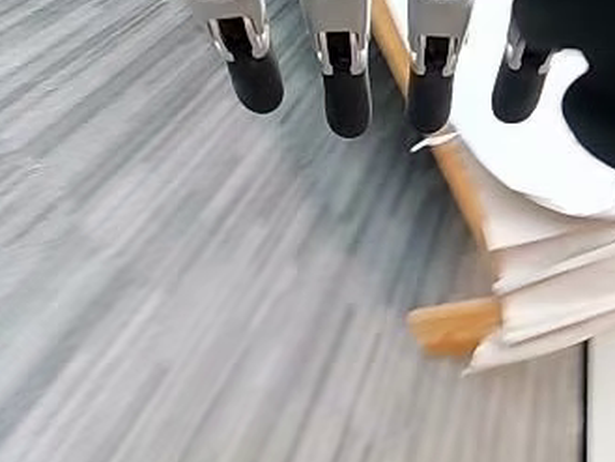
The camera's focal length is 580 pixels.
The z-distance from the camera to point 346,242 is 45.1 inches.
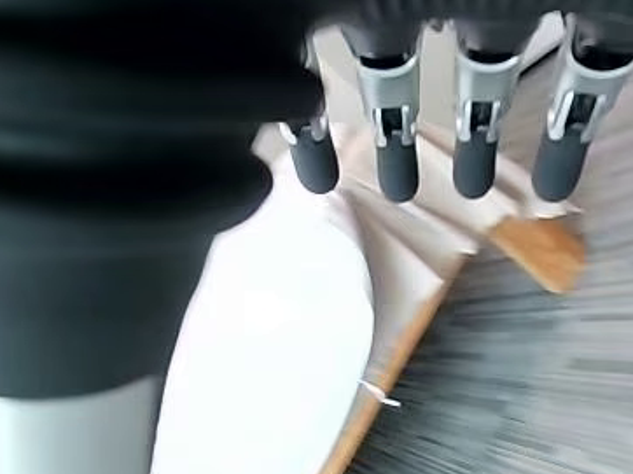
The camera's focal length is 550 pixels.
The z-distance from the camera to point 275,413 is 33.9 inches.
